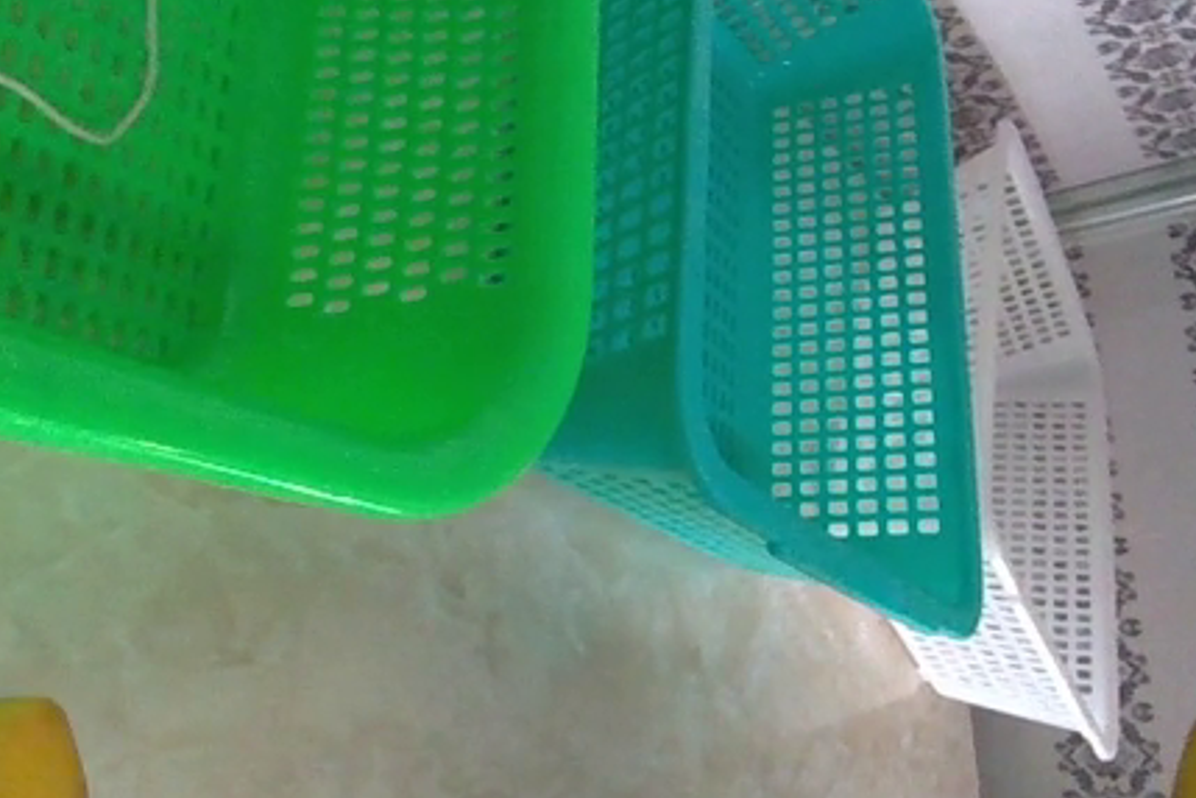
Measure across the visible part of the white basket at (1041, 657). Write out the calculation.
Actual size ≈ 37.2 cm
Opposite edges: (1007, 126), (1007, 712)
Size in the image = 712 − 126 = 586 px
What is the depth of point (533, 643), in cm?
38.8
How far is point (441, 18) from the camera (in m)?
0.311
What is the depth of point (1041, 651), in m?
0.557
